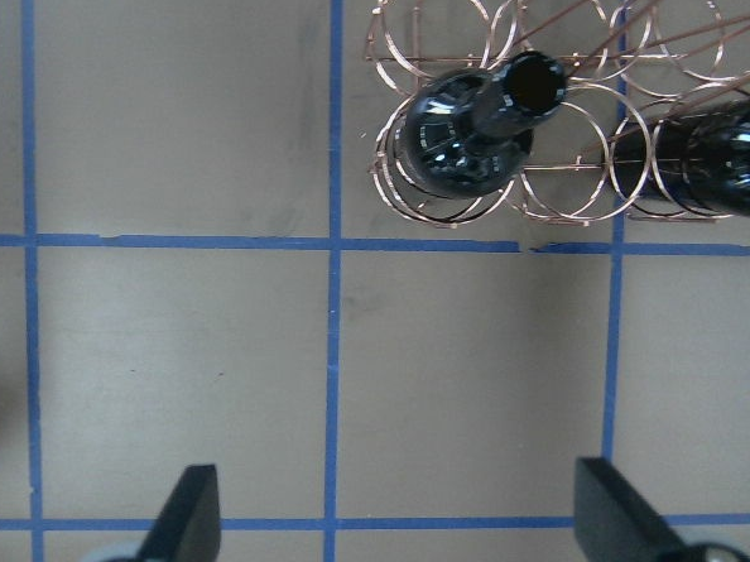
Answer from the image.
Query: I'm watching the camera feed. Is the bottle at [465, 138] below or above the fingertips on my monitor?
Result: above
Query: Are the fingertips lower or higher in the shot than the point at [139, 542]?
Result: higher
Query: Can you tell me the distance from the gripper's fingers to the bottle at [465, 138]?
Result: 18.2 cm
